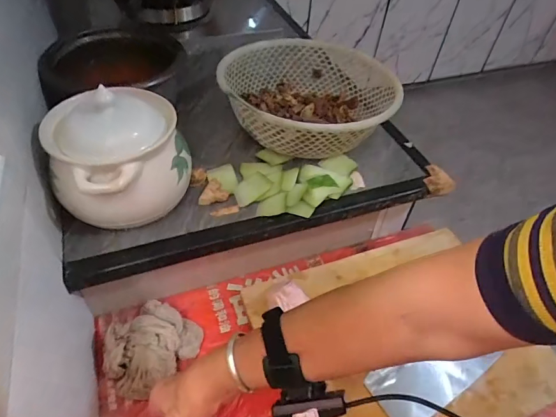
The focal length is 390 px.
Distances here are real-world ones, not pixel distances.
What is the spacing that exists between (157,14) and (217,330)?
75.0 centimetres

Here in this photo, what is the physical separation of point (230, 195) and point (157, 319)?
19.8 cm

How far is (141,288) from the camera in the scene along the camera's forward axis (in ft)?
1.940

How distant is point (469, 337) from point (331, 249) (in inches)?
16.20

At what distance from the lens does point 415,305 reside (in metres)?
0.300

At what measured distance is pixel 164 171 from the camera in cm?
48.8

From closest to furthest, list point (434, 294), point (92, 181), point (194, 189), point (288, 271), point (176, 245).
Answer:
1. point (434, 294)
2. point (92, 181)
3. point (176, 245)
4. point (194, 189)
5. point (288, 271)

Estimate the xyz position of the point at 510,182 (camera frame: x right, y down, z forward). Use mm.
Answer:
(1170, -133, 1978)

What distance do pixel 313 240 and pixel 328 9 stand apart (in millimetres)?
1749

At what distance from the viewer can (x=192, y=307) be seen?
22.69 inches

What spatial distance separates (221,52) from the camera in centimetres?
95.2

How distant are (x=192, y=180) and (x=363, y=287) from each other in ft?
1.089

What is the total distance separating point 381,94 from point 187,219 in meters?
0.398

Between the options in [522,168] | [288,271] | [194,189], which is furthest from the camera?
[522,168]

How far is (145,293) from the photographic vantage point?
0.596m

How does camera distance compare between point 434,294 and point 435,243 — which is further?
point 435,243

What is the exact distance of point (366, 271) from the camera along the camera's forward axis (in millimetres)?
644

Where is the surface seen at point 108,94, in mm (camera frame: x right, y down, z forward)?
(-199, -134, 463)

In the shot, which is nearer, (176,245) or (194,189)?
(176,245)

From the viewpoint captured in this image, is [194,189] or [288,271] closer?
[194,189]

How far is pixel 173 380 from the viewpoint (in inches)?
16.36

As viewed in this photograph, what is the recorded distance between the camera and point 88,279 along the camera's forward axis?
0.479 m

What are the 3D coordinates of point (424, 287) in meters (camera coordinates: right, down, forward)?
(0.112, 0.061, 0.300)
